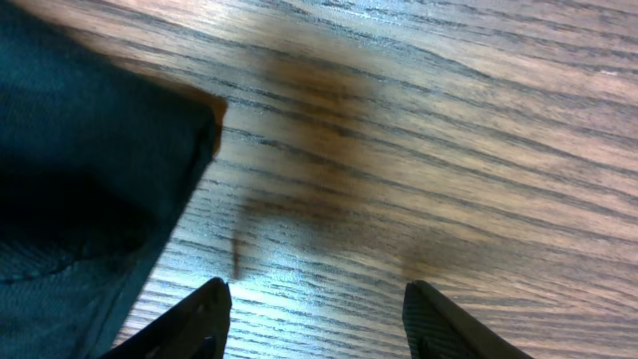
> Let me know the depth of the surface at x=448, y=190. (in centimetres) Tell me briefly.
Estimated at 10 cm.
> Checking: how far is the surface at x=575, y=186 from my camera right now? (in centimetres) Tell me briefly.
The camera is 10 cm from the surface at x=575, y=186.
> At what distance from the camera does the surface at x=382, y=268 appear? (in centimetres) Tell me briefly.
About 11 cm from the camera.
